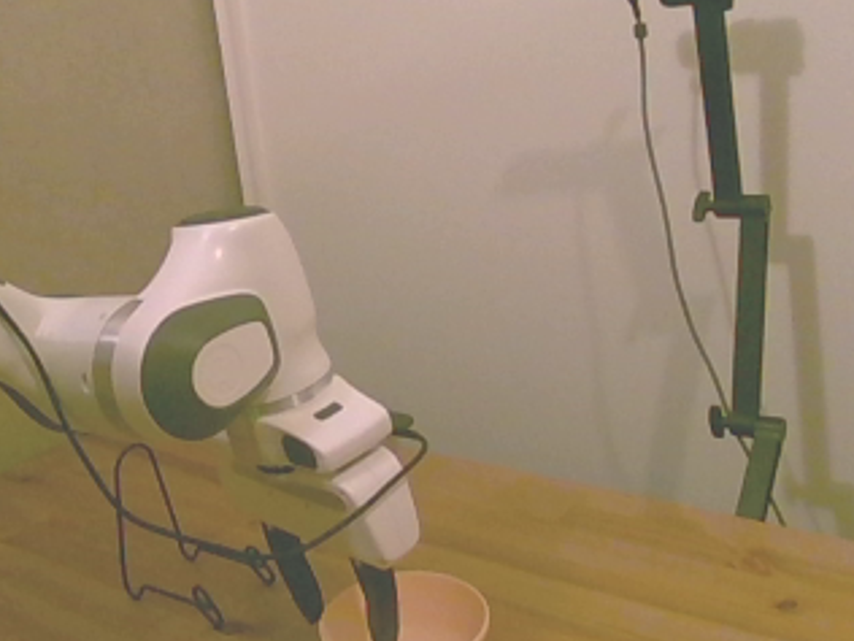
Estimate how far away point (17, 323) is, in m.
0.692
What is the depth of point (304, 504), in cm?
77.0
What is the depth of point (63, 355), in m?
0.691
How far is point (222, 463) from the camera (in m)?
0.845
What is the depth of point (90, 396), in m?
0.674
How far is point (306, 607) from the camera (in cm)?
84.8
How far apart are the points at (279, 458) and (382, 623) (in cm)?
15.5
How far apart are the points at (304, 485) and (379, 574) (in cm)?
8.4
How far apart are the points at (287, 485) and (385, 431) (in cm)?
10.4
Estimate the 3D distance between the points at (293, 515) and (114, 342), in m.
0.217
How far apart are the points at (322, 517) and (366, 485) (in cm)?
6.8
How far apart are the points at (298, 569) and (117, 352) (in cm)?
28.5
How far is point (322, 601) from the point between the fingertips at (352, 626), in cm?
4.1
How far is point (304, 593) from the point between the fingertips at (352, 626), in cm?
4.7
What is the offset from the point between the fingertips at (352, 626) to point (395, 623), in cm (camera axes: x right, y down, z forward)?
3.1, -1.5, -4.0
